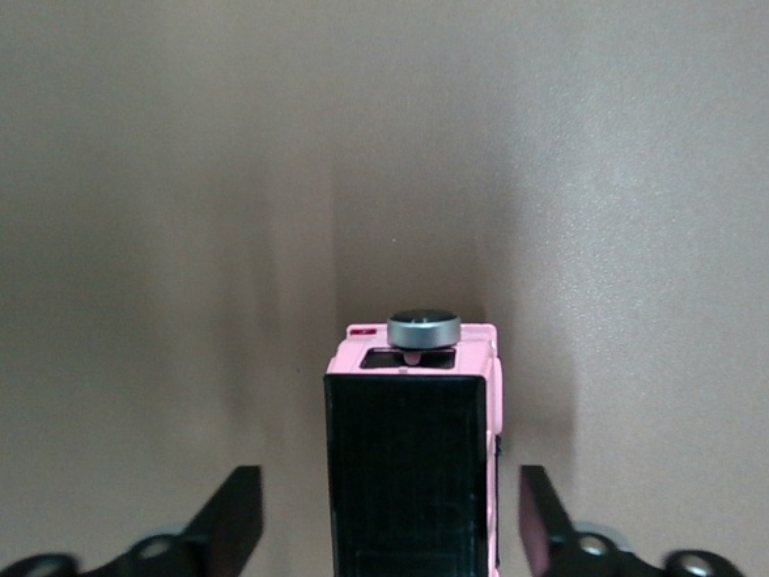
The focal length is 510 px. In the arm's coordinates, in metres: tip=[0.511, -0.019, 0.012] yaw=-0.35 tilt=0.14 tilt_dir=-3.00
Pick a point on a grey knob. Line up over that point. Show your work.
Grey knob: at (411, 329)
Going straight down, the gripper lands at: (390, 481)
Error right in the picture ~ 0.012 m
Error up in the picture ~ 0.055 m
Picture right, in the arm's axes = (cos(yaw), sin(yaw)) = (cos(-0.35), sin(-0.35)) = (0.939, -0.343)
Picture up, in the arm's axes = (-sin(yaw), cos(yaw)) = (0.343, 0.939)
Move = error right * picture right + error up * picture up = 0.012 * (0.939, -0.343) + 0.055 * (0.343, 0.939) = (0.030, 0.048) m
Goal = tip + move = (0.511, -0.019) + (0.030, 0.048) = (0.541, 0.029) m
Distance to move = sqrt(0.030**2 + 0.048**2) = 0.057 m
Lined up to begin with (within 0.02 m)? 0.057 >= 0.02, so no
